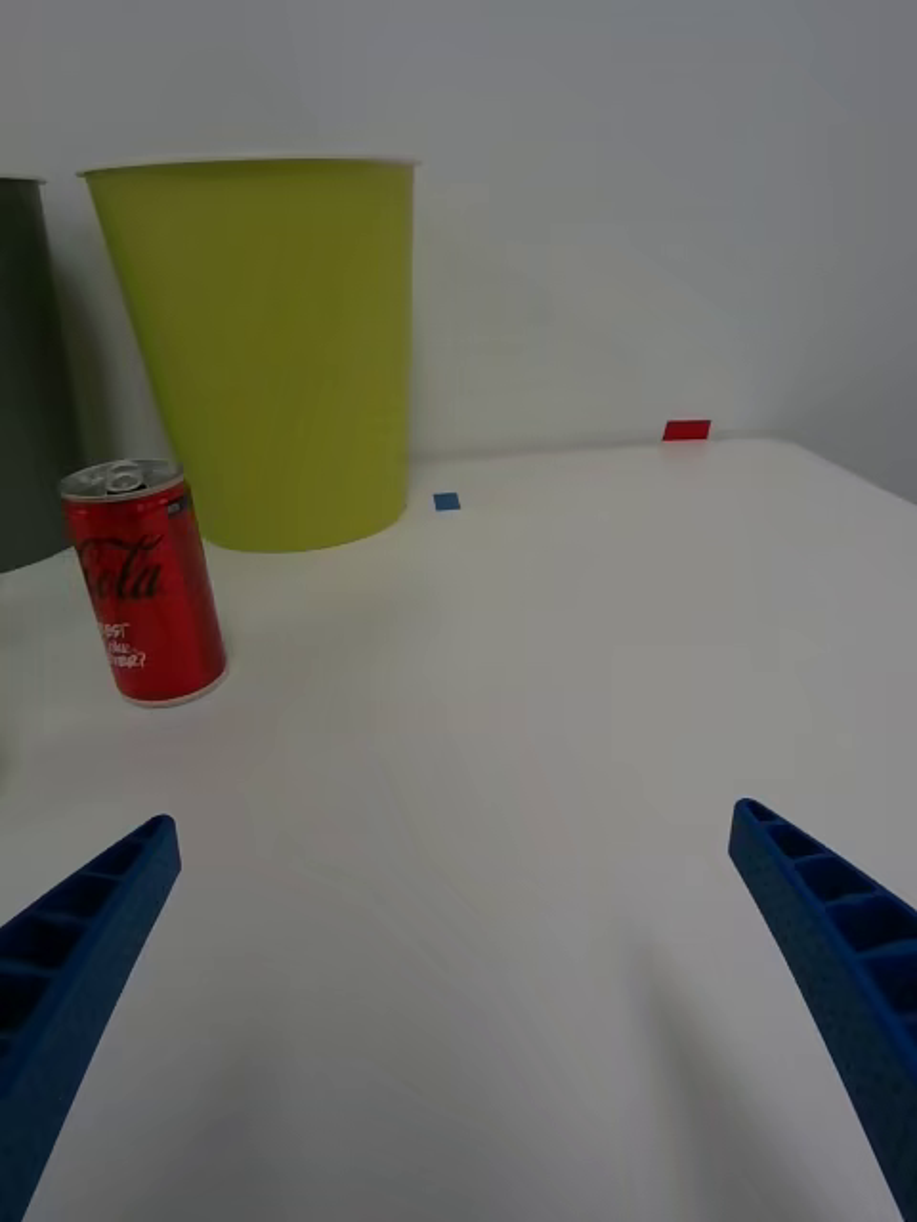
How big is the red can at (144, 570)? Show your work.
Actual size ≈ 11.2 cm
Edges: (118, 463), (177, 701)
Size in pixels = √((177 - 118)² + (701 - 463)²) = 245 px
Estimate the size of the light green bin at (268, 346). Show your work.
Actual size ≈ 23.1 cm
Edges: (246, 161), (246, 550)
Size in pixels = 550 - 161 = 389 px
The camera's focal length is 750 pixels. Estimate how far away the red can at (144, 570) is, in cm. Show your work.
Depth = focal length · actual size / size in pixels = 750 · 11.2 / 245 = 34.3 cm
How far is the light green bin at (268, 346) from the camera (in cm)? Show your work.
Depth = focal length · actual size / size in pixels = 750 · 23.1 / 389 = 44.5 cm
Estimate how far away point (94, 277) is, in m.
0.555
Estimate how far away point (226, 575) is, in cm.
47.7
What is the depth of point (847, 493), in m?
0.570
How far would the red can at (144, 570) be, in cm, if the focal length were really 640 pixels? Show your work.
Depth = focal length · actual size / size in pixels = 640 · 11.2 / 245 = 29.3 cm
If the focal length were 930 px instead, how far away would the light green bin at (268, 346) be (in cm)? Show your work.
Depth = focal length · actual size / size in pixels = 930 · 23.1 / 389 = 55.2 cm
